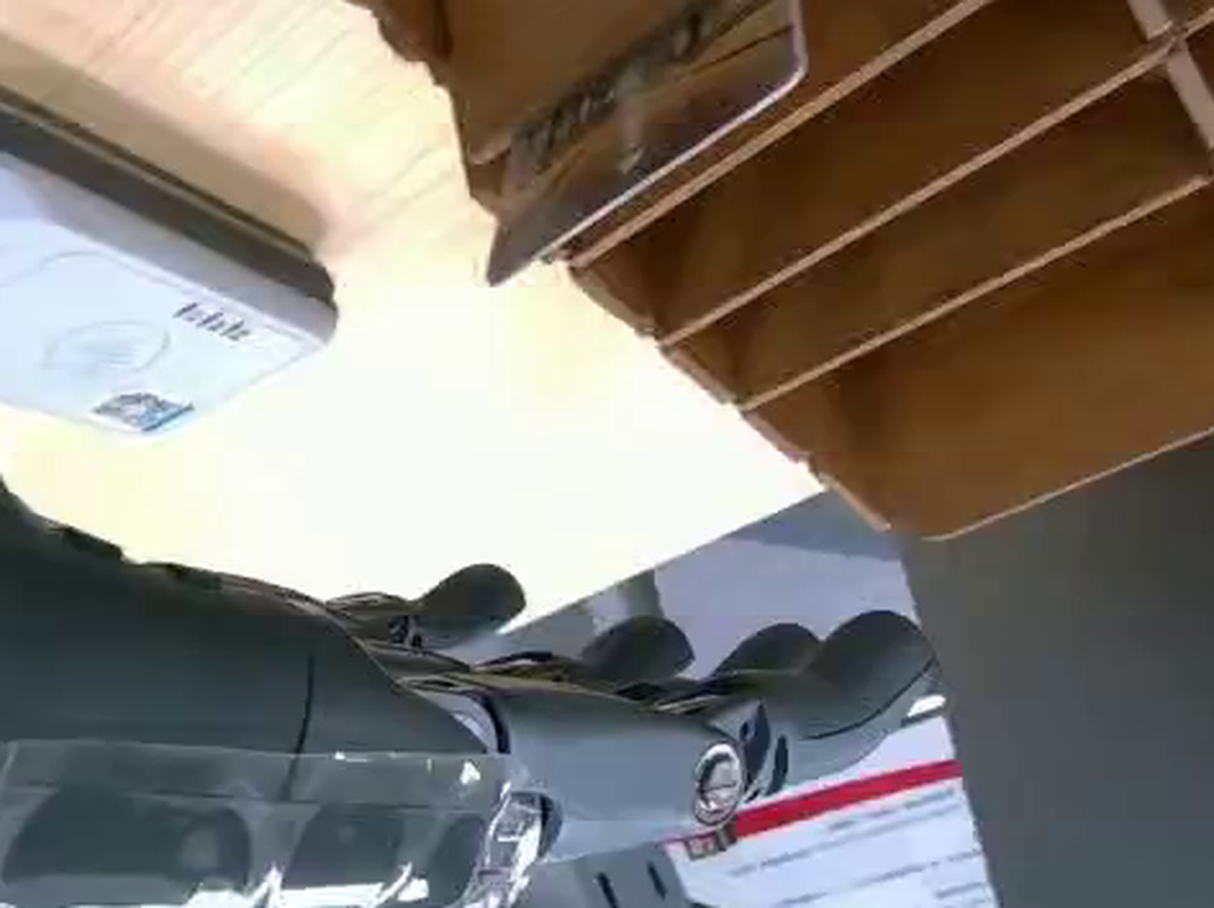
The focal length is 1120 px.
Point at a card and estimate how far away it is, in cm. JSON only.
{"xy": [645, 114], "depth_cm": 16.2}
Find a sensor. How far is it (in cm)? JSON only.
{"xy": [80, 293], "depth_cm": 28.2}
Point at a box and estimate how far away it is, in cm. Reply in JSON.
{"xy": [1107, 139], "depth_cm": 21.0}
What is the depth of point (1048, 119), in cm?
18.7
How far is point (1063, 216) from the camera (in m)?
0.210
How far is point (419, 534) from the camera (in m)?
0.590
